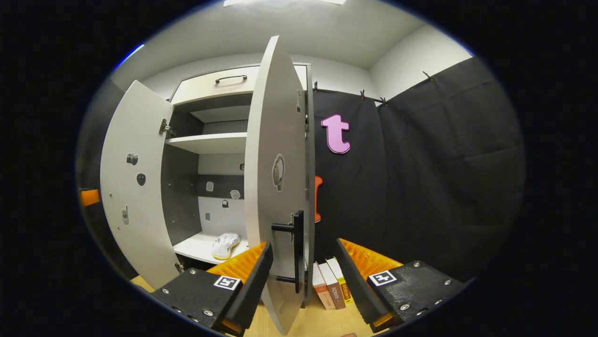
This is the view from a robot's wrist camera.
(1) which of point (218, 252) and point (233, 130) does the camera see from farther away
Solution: point (233, 130)
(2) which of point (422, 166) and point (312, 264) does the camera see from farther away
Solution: point (422, 166)
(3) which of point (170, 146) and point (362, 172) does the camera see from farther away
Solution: point (362, 172)
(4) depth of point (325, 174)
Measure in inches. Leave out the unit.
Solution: 32.9
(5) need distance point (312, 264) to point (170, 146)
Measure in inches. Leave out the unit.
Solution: 26.2
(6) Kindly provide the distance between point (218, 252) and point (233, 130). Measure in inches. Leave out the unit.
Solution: 22.7
